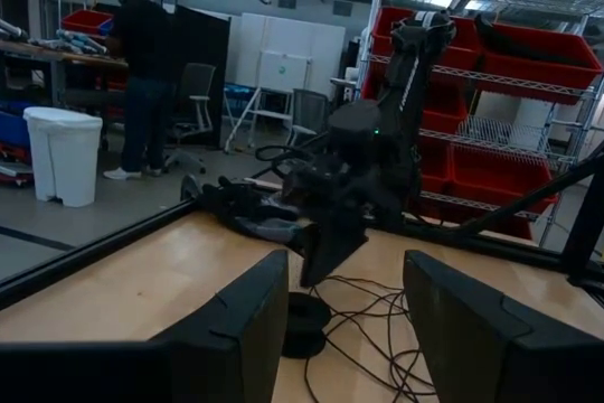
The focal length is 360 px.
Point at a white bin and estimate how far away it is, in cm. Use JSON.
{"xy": [65, 130], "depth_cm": 222.4}
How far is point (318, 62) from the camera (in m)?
4.373
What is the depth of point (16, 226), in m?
2.017
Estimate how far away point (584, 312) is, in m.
0.561
